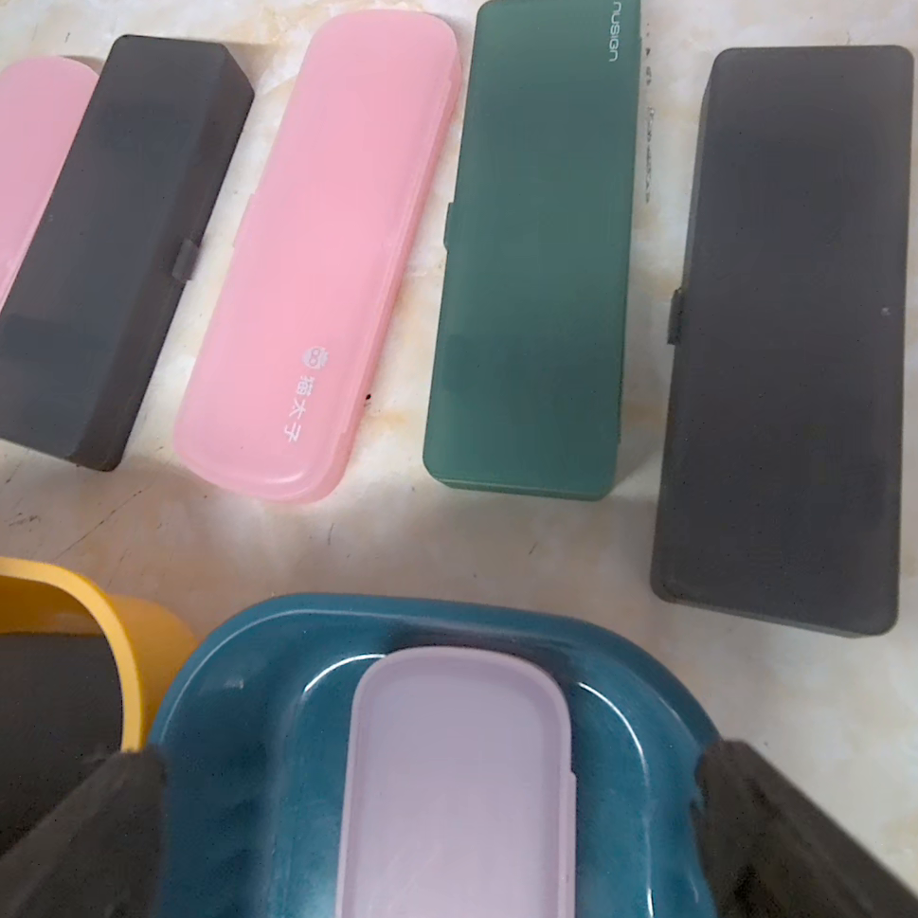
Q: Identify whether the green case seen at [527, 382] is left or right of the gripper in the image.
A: right
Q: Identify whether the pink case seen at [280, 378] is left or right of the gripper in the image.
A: left
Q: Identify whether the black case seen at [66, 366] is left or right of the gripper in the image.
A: left
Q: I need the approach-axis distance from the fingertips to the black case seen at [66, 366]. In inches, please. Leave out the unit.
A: 8.3
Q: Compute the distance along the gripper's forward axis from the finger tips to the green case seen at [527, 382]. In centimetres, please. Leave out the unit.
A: 16.2
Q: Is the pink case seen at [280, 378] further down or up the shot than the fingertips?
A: up
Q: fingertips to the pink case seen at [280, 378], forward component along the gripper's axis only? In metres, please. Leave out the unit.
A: 0.190
